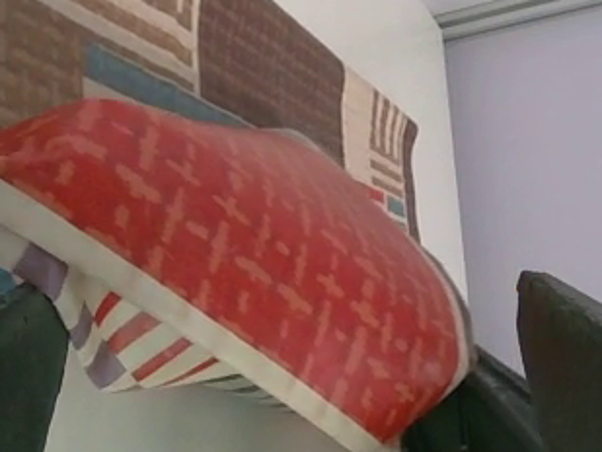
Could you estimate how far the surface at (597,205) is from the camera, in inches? 32.9 inches.
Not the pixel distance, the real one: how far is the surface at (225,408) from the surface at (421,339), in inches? Somewhere around 6.0 inches.
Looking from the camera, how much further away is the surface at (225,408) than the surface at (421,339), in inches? 5.0 inches.
